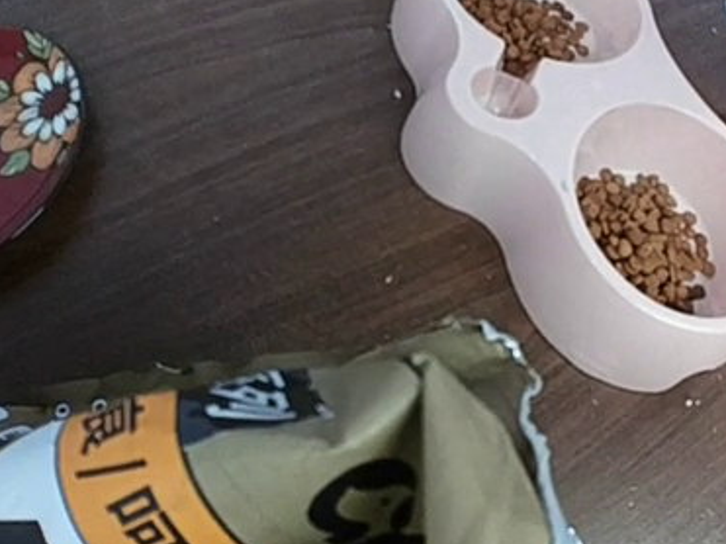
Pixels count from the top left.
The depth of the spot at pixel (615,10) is 37.0 cm.
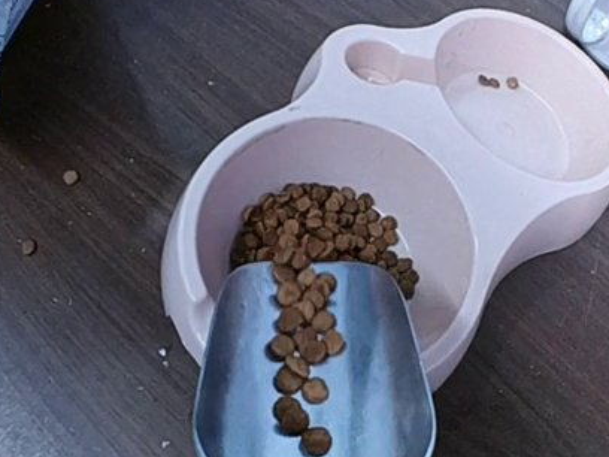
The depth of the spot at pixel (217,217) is 22.6 cm.
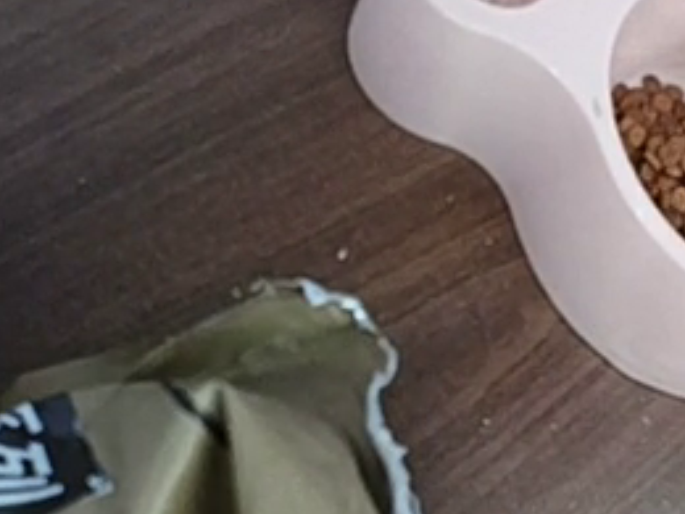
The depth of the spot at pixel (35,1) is 30.7 cm.
